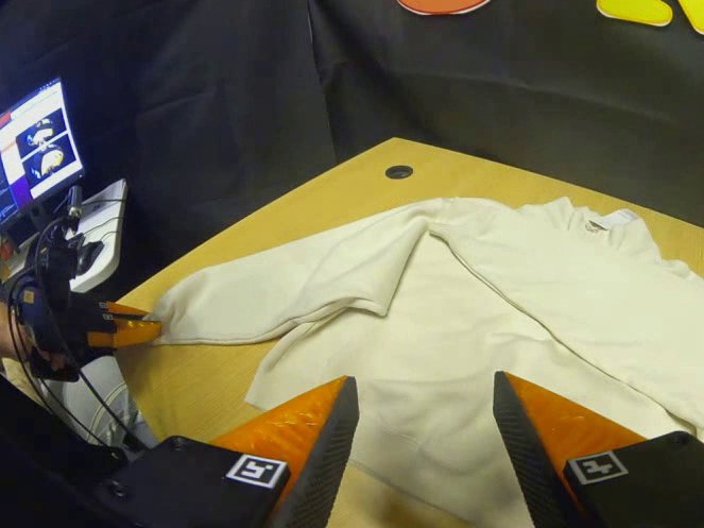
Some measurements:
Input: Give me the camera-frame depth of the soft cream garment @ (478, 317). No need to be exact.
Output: ~337 mm
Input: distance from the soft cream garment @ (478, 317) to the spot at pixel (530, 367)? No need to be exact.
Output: ~88 mm
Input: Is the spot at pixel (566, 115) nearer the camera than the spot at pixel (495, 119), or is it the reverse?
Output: The spot at pixel (566, 115)
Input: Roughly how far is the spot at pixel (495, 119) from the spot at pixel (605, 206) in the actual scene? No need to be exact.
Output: ~280 mm
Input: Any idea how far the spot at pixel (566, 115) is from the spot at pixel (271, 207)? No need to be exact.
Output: ~561 mm
